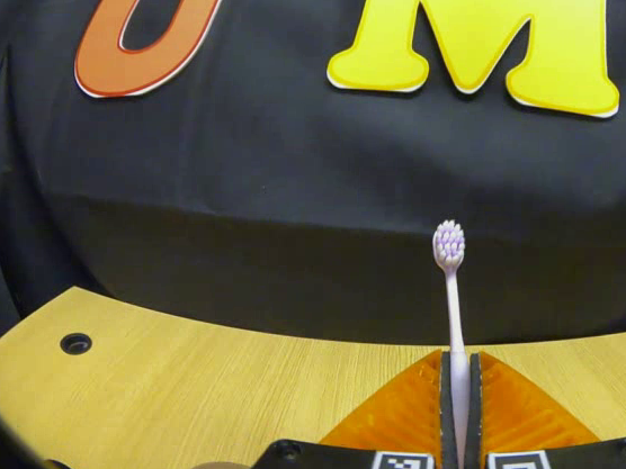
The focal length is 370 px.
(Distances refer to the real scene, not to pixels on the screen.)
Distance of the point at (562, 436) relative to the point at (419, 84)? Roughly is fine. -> Approx. 36 cm
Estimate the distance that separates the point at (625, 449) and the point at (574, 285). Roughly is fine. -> Approx. 41 cm
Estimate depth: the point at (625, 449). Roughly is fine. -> Approx. 5 cm
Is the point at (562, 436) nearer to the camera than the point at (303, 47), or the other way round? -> The point at (562, 436)
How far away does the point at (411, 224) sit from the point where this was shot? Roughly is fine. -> Approx. 38 cm
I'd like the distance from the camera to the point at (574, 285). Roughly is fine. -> Approx. 37 cm
